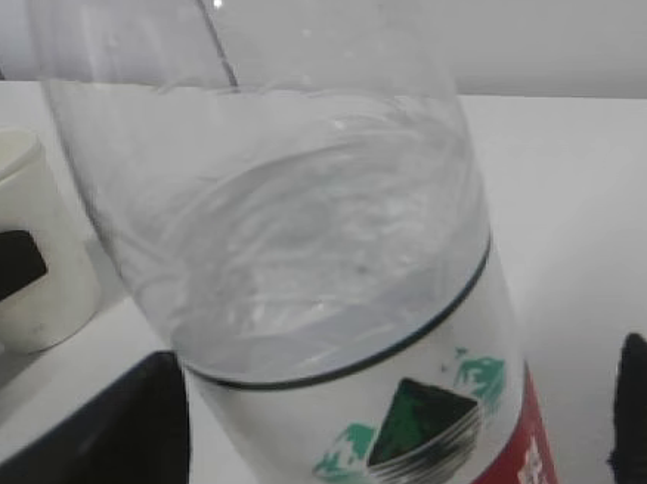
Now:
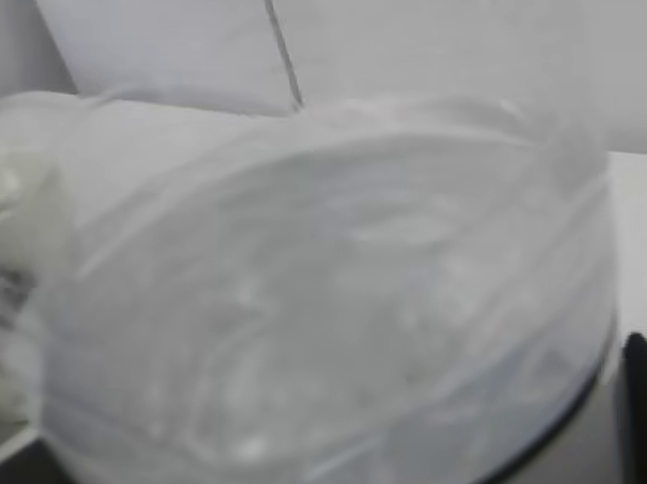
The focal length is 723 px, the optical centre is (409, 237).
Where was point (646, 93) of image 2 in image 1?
[527, 48]
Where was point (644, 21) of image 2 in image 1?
out of view
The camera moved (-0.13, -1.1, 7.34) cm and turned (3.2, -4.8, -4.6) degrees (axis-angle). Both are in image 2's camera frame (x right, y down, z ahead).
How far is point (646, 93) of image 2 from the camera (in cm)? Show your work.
Same point in image 1: (527, 48)
Lens distortion: small
Without the rotation = (527, 48) rotated by (-3.2, 4.8, 4.6) degrees = (602, 100)
Disparity in x = 602 - 646 = -44 px
Pixels from centre = 602 - 409 = 193 px
Depth = (focal length · move right - pixels from centre · move ahead) / disparity = (723 · (-0.13) - 193 · 7.34) / (-44) = (-93.99 - 1416.62) / (-44) = -1510.61 / (-44) = 34.3 cm
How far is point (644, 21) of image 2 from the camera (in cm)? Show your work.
Same point in image 1: out of view, so can't triangulate
Estimated depth ≈ 32.7 cm
